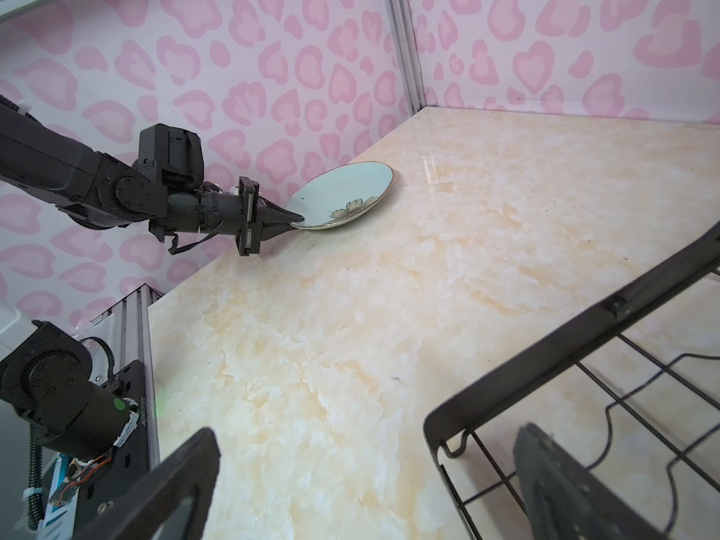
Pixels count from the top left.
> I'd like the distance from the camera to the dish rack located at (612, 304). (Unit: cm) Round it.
19cm
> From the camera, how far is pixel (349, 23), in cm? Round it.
63cm
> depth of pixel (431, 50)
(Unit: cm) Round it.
66cm
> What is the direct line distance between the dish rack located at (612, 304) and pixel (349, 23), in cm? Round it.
68cm
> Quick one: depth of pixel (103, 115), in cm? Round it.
49cm
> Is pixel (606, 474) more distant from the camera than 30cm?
no
